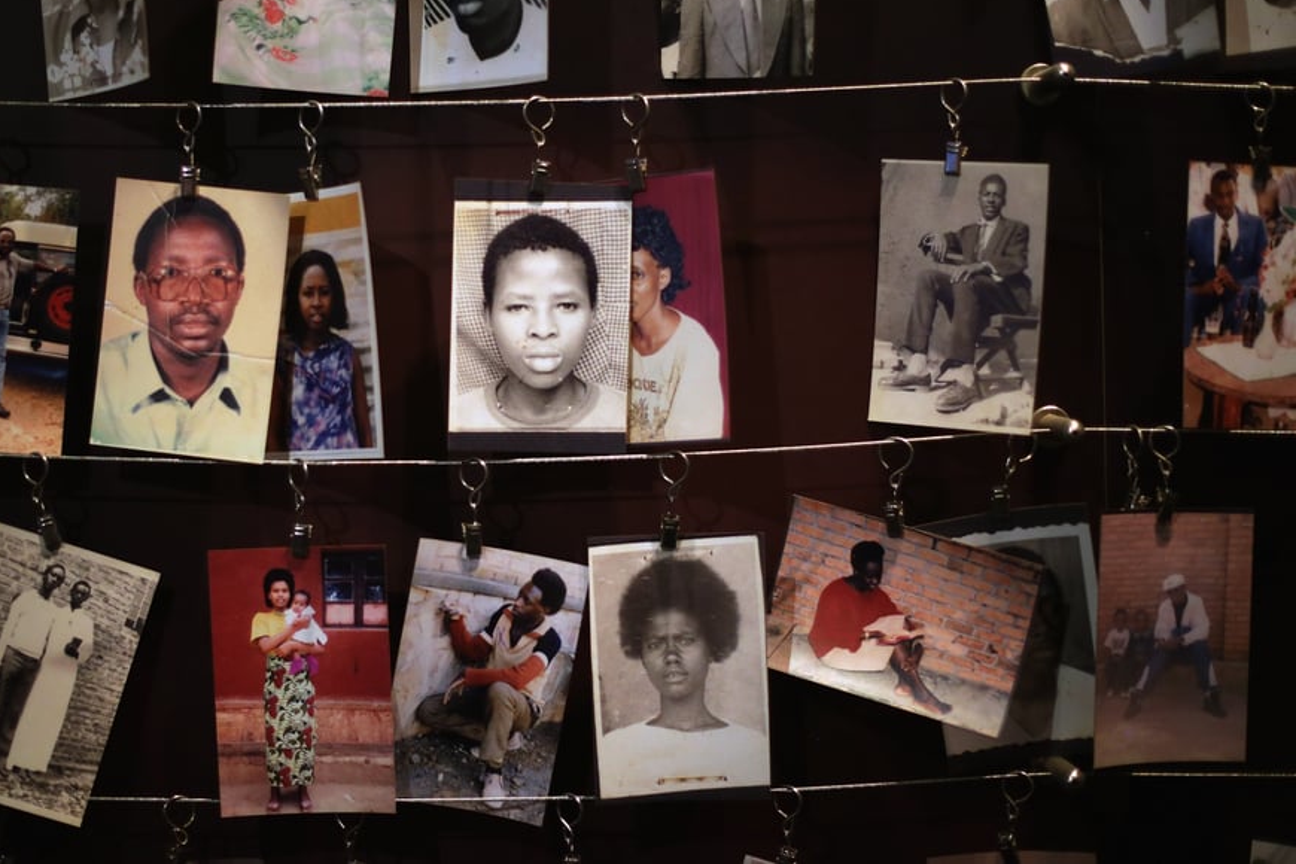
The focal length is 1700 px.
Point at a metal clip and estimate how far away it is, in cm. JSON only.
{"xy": [538, 146], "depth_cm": 93.7}
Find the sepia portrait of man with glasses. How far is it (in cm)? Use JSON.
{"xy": [188, 332], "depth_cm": 93.1}
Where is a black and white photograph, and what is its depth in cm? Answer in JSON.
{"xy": [33, 674], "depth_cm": 94.1}
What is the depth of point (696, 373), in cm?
92.2
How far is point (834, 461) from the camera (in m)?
0.940
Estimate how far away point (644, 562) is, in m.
0.927
